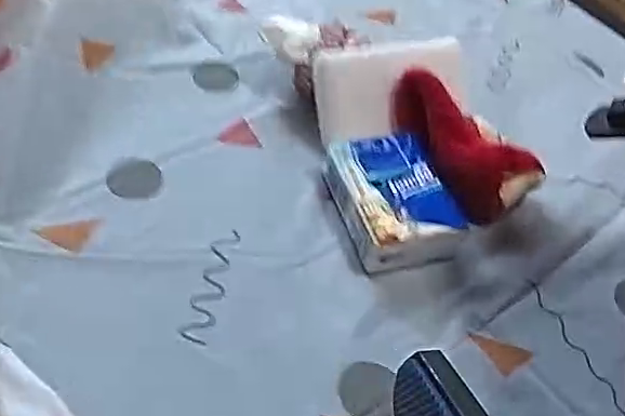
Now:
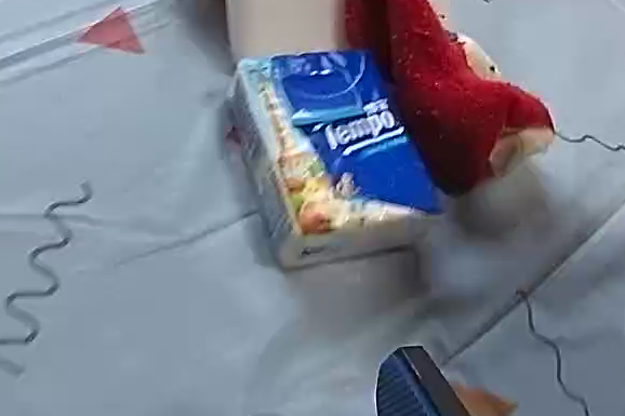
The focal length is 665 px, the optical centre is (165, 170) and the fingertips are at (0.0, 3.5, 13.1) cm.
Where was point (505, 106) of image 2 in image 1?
[507, 160]
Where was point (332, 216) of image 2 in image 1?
[397, 234]
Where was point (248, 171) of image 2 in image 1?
[341, 216]
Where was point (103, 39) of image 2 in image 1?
[233, 138]
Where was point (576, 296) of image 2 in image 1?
[574, 285]
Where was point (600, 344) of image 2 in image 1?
[595, 314]
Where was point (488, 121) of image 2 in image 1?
[496, 171]
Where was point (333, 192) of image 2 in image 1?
[397, 219]
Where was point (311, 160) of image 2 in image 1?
[381, 201]
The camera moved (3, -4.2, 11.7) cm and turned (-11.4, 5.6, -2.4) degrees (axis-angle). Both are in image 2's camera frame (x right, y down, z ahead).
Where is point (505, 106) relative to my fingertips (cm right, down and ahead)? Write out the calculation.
Match in image 1: (507, 160)
Lens distortion: too large to triangulate
Depth ≈ 21.5 cm
Right of the camera ≈ 12.2 cm
Down from the camera ≈ -2.3 cm
From the fingertips = (right, down, depth) - fingertips = (12.2, -2.3, 21.5) - (0.0, 3.5, 13.1) = (12.2, -5.8, 8.4) cm
Would the fingertips close on that exact spot? no
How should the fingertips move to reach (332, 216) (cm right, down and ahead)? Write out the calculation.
Match in image 1: (397, 234)
Lens distortion: small
With the camera's turn undone = (397, 234) rotated by (11.4, -5.6, 2.4) degrees = (326, 109)
Disparity in y = 109 - 216 = -107 px
Pixels from centre = 109 - 170 = -61 px
Depth = (focal length * move down - pixels from centre * move ahead) / disparity = (665 * (-4.2) - (-61) * 11.7) / (-107) = (-2793 - (-713.7)) / (-107) = -2079.3 / (-107) = 19.4 cm
Right of the camera = (x - centre x) * depth / focal length = (332 - 165) * 19.4 / 665 = 4.9 cm
Down from the camera = (y - centre y) * depth / focal length = (216 - 170) * 19.4 / 665 = 1.3 cm
From the fingertips = (right, down, depth) - fingertips = (4.9, 1.3, 19.4) - (0.0, 3.5, 13.1) = (4.9, -2.2, 6.3) cm
Would the fingertips close on that exact spot? no
